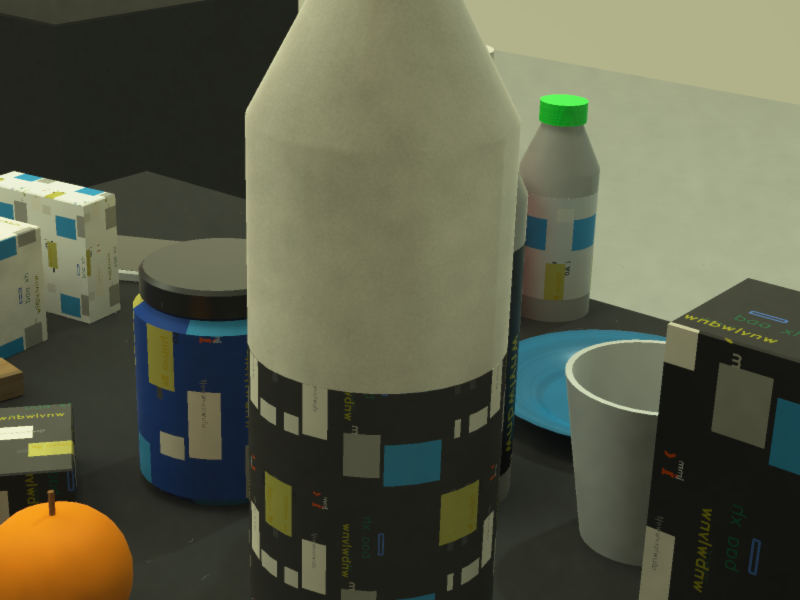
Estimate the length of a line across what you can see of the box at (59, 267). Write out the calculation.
Actual size ≈ 8.4 cm
Endpoints: (56, 181), (62, 316)
Size in the image = sqrt((62 - 56)^2 + (316 - 181)^2) = 135 px
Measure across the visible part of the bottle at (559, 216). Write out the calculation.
Actual size ≈ 14.4 cm
Endpoints: (559, 94), (559, 321)
Size in the image = 321 - 94 = 227 px
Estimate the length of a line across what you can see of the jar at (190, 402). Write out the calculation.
Actual size ≈ 12.6 cm
Endpoints: (189, 241), (192, 502)
Size in the image = sqrt((192 - 189)^2 + (502 - 241)^2) = 261 px
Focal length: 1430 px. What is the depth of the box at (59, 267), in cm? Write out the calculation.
Distance = focal length * actual size / size in the image = 1430 * 8.4 / 135 = 89.0 cm
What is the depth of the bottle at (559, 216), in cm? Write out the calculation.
Distance = focal length * actual size / size in the image = 1430 * 14.4 / 227 = 90.7 cm
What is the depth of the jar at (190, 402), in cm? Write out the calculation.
Distance = focal length * actual size / size in the image = 1430 * 12.6 / 261 = 69.0 cm
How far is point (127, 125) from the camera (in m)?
2.652
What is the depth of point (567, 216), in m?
0.886
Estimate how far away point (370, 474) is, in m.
0.453
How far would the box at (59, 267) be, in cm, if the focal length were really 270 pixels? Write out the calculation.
Distance = focal length * actual size / size in the image = 270 * 8.4 / 135 = 16.8 cm
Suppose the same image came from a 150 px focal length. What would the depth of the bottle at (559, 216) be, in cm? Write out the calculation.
Distance = focal length * actual size / size in the image = 150 * 14.4 / 227 = 9.5 cm
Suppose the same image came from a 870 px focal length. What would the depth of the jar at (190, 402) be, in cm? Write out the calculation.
Distance = focal length * actual size / size in the image = 870 * 12.6 / 261 = 42.0 cm
